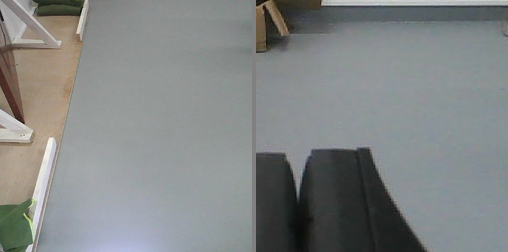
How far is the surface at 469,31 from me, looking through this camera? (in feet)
11.3 feet.
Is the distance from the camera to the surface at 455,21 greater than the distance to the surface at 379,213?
Yes.
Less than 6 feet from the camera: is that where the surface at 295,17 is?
No.
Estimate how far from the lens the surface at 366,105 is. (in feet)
7.9 feet.
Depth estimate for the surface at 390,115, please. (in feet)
7.7 feet.
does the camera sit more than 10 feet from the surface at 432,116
No.
